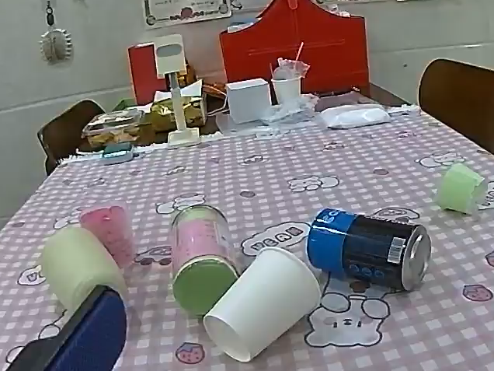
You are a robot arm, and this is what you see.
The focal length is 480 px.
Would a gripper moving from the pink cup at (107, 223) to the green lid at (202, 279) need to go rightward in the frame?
yes
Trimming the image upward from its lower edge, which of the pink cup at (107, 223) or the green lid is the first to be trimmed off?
the green lid
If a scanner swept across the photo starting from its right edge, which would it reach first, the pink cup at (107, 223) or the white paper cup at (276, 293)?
the white paper cup
